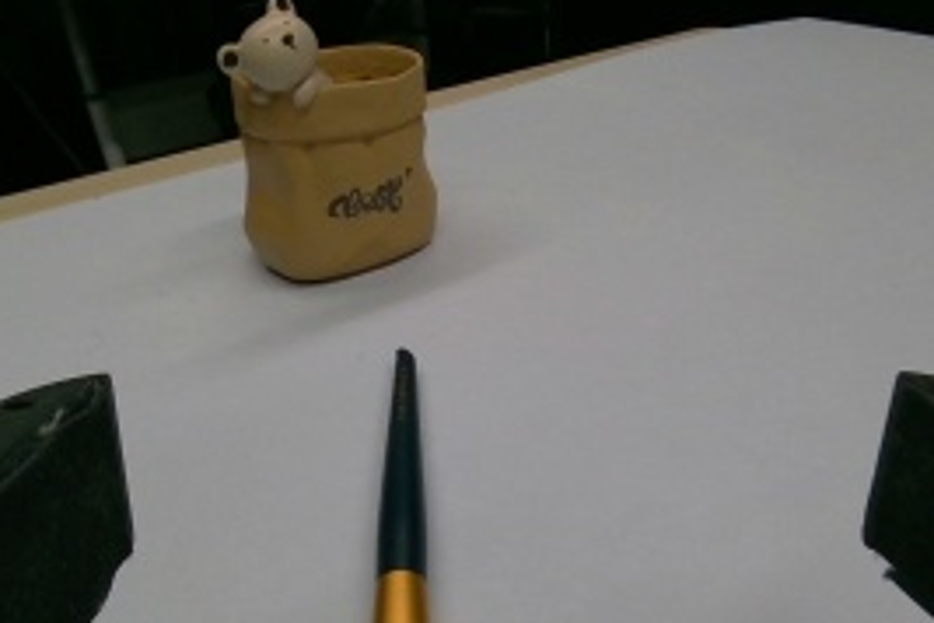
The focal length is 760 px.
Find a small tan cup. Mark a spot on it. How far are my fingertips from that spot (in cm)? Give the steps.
Where the fingertips would meet: at (509, 449), depth ≈ 11.4 cm
Small tan cup: at (344, 201), depth ≈ 30.0 cm
Ahead = object depth - fingertip depth = 30.0 - 11.4 = 18.6 cm
Right of the fingertips ≈ -4.9 cm
Down from the fingertips ≈ -8.6 cm
Distance = √(ahead² + right² + down²) = √(18.6² + (-4.9)² + (-8.6)²) = 21.1 cm
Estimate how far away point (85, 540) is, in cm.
8.2
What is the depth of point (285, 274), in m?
0.318
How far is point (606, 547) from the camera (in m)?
0.198
